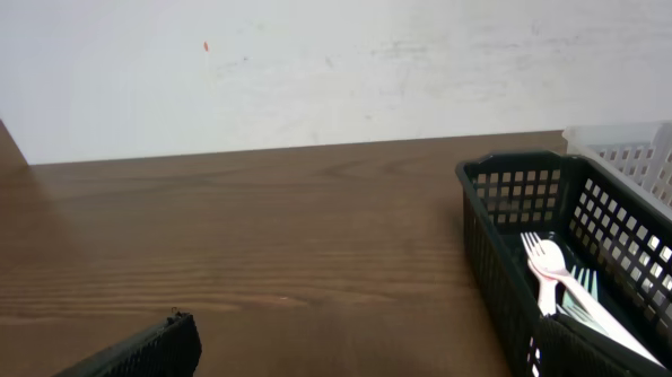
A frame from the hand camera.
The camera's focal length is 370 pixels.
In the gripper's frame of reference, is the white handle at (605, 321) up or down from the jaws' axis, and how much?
0.127m down.
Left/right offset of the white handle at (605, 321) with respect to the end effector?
0.182m right.
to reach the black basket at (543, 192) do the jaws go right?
Yes.
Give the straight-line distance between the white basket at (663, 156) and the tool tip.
0.442m.
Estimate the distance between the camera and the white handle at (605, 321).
0.273m.
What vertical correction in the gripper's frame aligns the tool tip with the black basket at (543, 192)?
0.076m down.
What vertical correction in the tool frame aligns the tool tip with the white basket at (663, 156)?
0.053m down.
